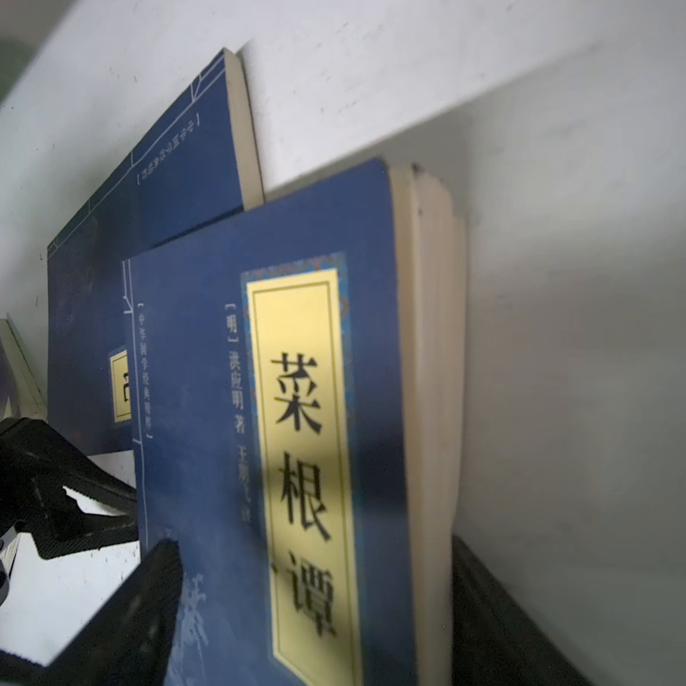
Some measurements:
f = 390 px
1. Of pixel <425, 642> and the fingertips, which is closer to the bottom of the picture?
pixel <425, 642>
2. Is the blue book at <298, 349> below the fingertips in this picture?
no
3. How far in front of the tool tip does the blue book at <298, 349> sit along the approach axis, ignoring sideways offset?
approximately 15 mm
